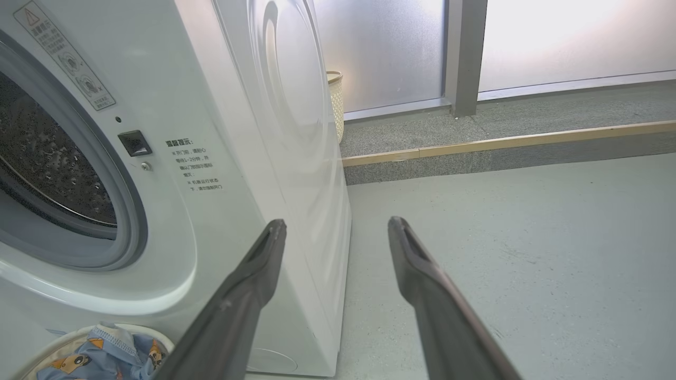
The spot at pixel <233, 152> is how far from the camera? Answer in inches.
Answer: 8.0 inches.
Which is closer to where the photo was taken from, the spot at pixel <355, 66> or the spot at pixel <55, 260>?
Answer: The spot at pixel <55, 260>.
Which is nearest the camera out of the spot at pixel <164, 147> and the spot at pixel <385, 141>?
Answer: The spot at pixel <164, 147>.
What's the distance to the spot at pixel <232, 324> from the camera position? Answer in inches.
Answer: 2.6 inches.
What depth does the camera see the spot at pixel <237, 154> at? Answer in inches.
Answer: 8.1 inches.
